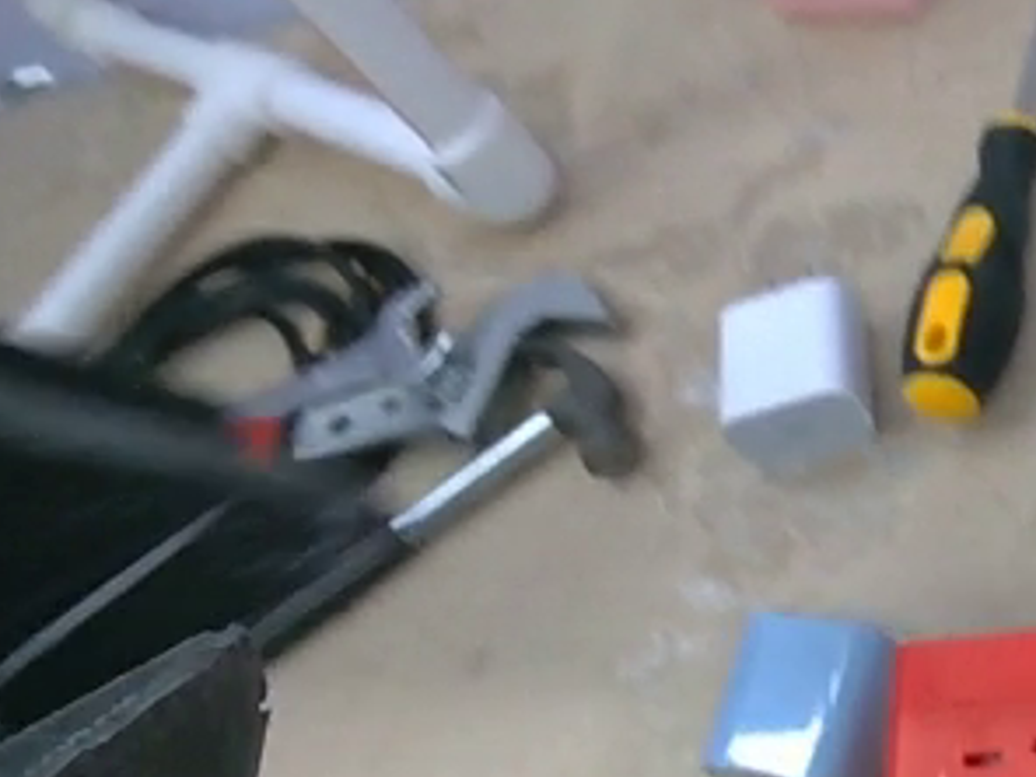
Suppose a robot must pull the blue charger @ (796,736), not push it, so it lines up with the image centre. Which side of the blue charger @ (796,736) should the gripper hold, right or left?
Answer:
Left.
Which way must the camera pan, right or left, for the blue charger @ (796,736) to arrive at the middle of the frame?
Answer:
Right.
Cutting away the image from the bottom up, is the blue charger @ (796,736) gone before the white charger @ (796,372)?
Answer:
Yes.
